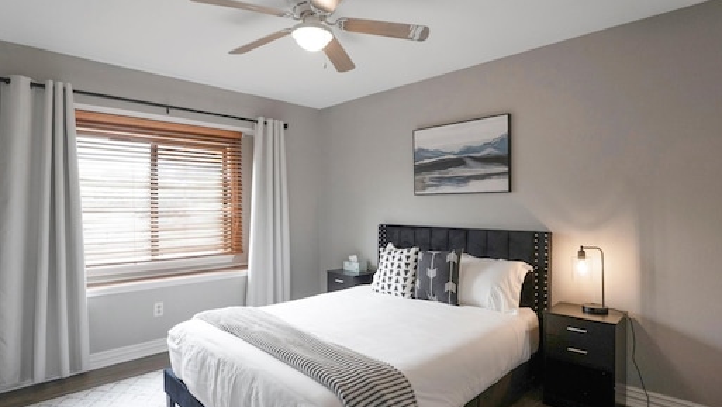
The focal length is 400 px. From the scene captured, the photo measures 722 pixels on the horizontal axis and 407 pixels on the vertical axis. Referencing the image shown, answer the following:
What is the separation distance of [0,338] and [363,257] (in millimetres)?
3083

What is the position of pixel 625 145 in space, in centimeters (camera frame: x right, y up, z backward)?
(177, 39, -269)

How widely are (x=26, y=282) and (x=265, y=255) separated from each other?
197 centimetres

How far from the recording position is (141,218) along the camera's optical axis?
377cm

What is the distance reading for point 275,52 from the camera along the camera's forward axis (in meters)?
3.13

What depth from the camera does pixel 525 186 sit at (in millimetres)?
3172

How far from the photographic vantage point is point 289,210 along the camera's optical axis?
4.59 m

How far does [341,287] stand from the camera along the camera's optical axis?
13.8 feet

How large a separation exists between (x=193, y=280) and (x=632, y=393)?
145 inches

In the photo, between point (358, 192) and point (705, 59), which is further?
point (358, 192)

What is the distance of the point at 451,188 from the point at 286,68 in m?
1.81

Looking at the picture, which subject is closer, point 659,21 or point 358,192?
point 659,21

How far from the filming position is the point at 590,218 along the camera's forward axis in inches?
112

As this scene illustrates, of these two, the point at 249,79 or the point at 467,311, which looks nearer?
the point at 467,311

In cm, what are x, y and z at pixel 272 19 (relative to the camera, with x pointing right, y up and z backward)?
(-57, 119, -256)

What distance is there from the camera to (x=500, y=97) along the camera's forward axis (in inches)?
130

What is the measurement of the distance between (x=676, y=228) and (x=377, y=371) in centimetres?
211

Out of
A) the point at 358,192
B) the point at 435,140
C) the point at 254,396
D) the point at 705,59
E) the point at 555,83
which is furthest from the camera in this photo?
the point at 358,192

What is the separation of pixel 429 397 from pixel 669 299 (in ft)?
5.86

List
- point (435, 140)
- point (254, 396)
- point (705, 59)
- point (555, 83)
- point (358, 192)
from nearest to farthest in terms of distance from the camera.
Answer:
point (254, 396)
point (705, 59)
point (555, 83)
point (435, 140)
point (358, 192)

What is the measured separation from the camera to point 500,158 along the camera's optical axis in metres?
3.30

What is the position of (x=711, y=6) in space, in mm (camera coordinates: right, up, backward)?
(2071, 1166, -2386)

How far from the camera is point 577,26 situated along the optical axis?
270 centimetres
